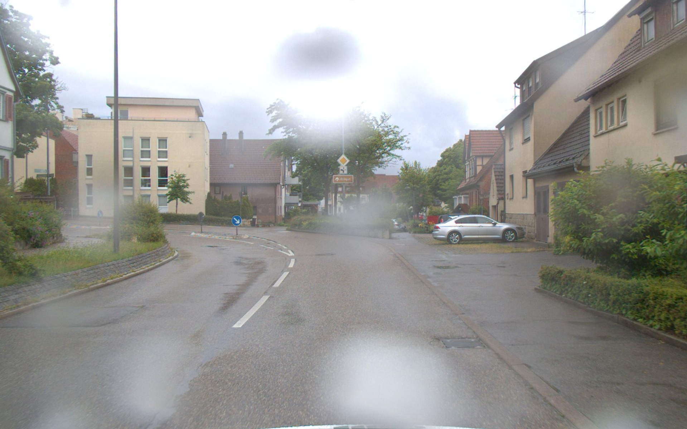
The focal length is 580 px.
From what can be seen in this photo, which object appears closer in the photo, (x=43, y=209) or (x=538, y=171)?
(x=43, y=209)

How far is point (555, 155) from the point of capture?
87.2 feet

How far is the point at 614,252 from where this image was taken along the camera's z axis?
9.92 metres

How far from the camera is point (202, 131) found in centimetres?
5908

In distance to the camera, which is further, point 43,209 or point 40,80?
point 40,80

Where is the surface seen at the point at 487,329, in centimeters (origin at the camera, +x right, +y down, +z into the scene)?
(186, 142, 743)

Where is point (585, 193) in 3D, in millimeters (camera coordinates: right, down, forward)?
(4297, -352, 10236)

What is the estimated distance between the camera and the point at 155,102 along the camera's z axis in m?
58.9

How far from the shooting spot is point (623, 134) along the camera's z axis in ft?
58.4

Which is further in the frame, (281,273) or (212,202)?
(212,202)

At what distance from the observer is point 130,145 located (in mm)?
58178

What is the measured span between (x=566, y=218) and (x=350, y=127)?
29268 mm

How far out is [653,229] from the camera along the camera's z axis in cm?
962

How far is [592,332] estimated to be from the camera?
723cm

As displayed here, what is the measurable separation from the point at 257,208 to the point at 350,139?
3375 cm

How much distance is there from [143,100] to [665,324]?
2301 inches

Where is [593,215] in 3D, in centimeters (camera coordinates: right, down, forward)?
(424, 2, 978)

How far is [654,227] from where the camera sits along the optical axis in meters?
9.54

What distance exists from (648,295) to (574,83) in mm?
24329

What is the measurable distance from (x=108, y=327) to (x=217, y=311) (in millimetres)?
1708

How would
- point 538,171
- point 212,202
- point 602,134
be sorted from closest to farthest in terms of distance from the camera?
1. point 602,134
2. point 538,171
3. point 212,202

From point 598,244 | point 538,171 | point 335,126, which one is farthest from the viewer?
point 335,126

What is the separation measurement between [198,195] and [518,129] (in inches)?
1415
